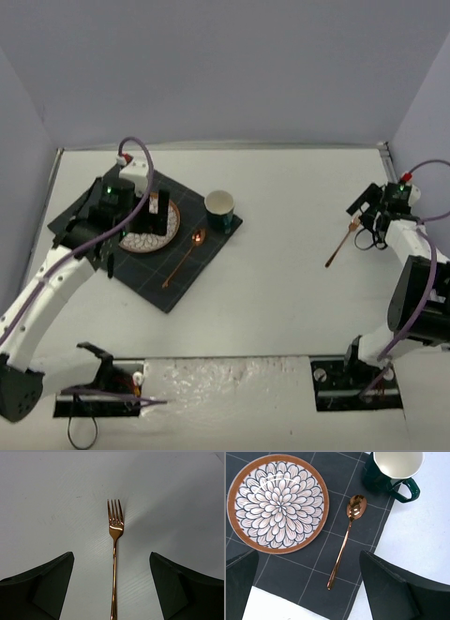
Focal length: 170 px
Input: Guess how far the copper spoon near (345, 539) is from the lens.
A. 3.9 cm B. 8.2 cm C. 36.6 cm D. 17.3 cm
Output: C
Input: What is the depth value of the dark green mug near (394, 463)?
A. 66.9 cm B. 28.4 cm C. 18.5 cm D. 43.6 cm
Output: B
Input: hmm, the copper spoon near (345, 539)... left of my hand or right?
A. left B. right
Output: B
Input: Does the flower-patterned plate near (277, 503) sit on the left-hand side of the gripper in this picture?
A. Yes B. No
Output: A
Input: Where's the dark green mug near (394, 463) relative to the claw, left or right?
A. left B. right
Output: B
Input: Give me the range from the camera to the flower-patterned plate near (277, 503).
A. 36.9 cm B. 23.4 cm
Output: A
